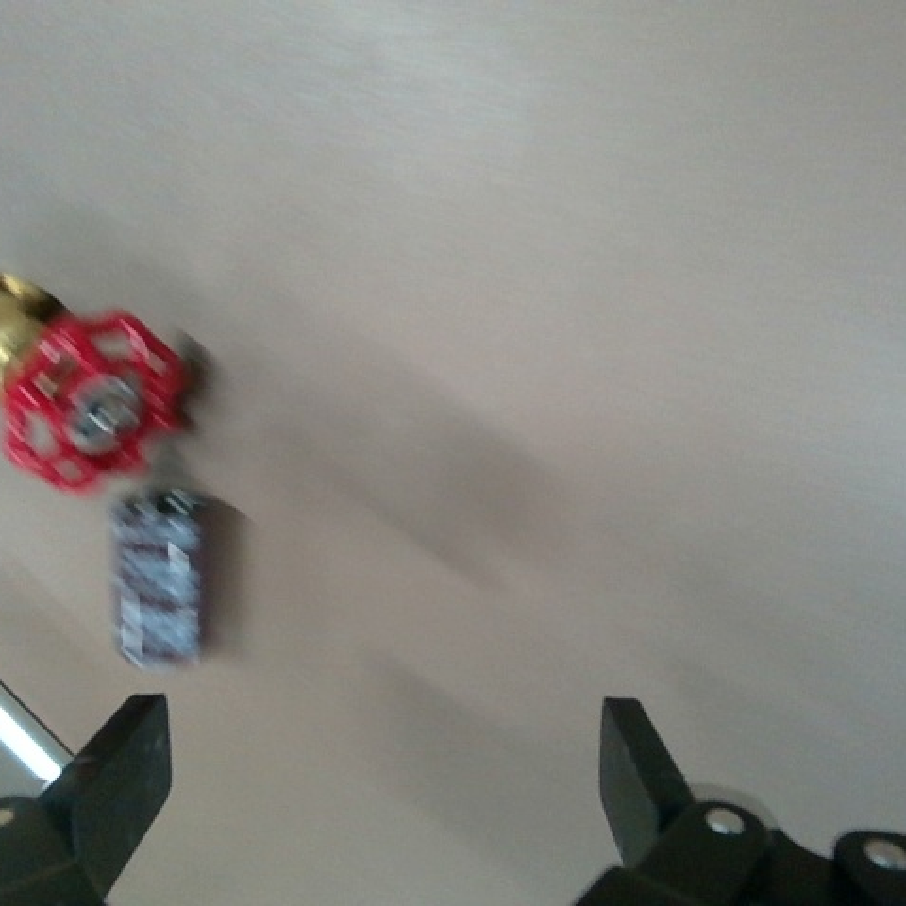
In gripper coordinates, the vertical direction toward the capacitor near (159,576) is up.
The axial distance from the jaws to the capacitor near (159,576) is 4.7 centimetres.
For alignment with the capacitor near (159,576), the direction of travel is left.
